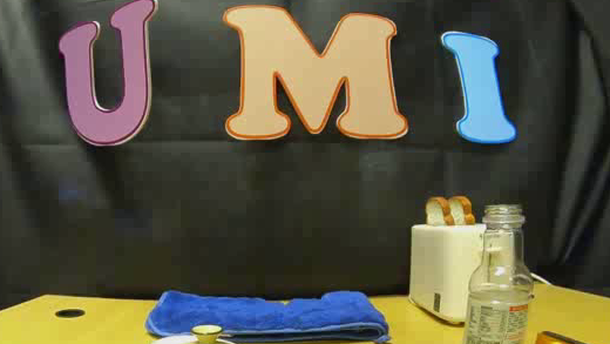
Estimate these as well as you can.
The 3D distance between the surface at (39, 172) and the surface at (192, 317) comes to 49.4 centimetres.
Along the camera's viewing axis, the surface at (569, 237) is 68.3 centimetres out.
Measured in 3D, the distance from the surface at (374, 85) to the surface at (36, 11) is 81.3 centimetres.
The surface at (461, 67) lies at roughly 72.3 centimetres from the camera.
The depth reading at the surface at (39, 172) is 62.6 centimetres.
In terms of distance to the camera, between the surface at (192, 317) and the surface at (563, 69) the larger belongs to the surface at (563, 69).
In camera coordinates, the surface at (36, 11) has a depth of 66.3 centimetres.
